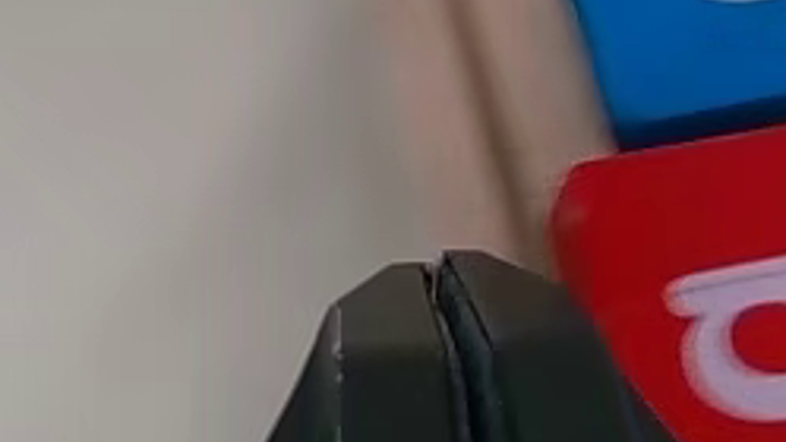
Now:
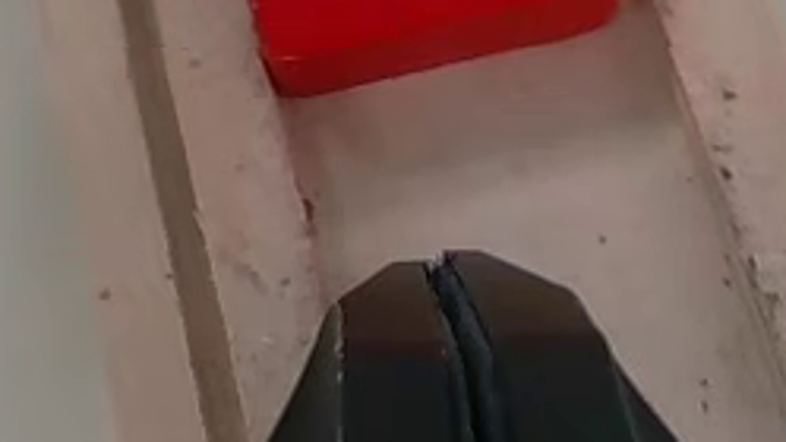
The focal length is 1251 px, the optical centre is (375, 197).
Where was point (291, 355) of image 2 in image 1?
out of view
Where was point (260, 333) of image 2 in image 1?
out of view
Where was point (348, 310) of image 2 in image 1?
on the gripper
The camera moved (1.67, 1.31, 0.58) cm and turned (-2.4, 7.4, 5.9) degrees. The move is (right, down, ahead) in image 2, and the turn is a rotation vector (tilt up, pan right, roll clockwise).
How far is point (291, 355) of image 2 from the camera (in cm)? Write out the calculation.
In image 1: out of view, so can't triangulate
Depth by eye ≈ 10.0 cm
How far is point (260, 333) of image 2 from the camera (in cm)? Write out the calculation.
In image 1: out of view, so can't triangulate
Depth by eye ≈ 10.1 cm
